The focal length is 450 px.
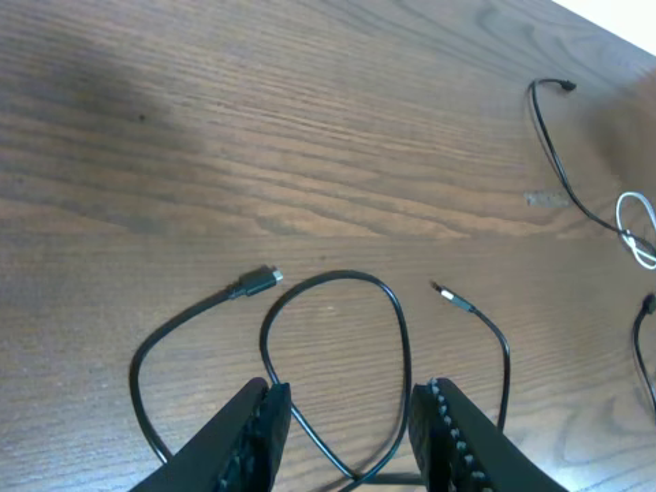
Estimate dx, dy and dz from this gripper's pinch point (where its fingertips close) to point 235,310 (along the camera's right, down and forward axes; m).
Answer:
(-0.061, 0.007, 0.185)

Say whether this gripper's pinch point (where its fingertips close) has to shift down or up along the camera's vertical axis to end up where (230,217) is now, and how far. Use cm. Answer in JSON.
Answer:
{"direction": "up", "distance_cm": 5.2}

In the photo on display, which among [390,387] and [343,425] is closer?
[343,425]

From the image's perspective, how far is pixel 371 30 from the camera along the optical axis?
0.40 m

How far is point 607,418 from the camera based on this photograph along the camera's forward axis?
17.82 inches

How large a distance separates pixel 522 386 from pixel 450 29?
368 mm

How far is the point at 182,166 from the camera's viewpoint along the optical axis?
28.4 centimetres

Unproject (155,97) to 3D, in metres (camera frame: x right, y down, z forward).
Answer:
(-0.109, -0.094, 0.286)

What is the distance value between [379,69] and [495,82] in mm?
168

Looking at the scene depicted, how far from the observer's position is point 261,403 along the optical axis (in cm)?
8.5

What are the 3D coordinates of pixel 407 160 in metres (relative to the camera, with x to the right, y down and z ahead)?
(0.071, -0.075, 0.387)

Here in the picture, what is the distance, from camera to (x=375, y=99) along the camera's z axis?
0.38 metres

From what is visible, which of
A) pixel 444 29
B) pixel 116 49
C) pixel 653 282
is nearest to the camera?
pixel 116 49

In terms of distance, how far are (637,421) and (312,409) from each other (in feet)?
1.38

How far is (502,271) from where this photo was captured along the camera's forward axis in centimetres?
41.8

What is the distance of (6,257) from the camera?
228 mm

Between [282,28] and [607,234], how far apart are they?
45.9 centimetres

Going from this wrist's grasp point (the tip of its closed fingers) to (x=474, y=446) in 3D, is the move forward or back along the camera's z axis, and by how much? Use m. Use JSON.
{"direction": "back", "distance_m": 0.031}

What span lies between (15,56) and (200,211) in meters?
0.13

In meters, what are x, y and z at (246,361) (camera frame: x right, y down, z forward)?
(-0.050, 0.071, 0.277)

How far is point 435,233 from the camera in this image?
38.4cm

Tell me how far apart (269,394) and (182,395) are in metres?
0.18

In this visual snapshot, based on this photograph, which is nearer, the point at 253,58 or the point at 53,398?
the point at 53,398

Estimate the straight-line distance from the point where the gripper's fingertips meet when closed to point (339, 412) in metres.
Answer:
0.22

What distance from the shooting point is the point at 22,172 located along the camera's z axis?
24.0cm

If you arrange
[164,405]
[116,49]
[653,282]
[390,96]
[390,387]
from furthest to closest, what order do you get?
[653,282] → [390,96] → [390,387] → [116,49] → [164,405]

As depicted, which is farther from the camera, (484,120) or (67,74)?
(484,120)
